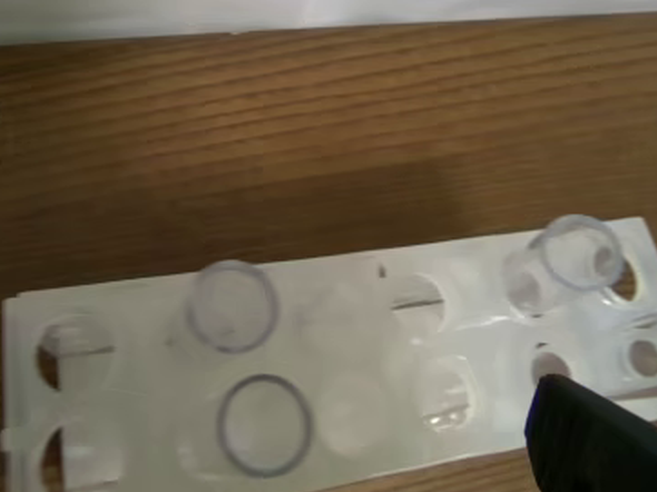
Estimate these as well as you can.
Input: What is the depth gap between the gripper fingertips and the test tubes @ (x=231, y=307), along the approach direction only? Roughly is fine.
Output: 5 centimeters
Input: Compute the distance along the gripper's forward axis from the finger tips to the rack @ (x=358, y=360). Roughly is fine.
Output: 4 centimeters
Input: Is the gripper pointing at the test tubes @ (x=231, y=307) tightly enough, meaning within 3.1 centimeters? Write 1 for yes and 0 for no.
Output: 1
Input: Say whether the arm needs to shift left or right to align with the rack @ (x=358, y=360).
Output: right
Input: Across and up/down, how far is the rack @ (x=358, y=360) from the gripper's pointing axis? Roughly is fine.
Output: right by 2 centimeters, then down by 3 centimeters
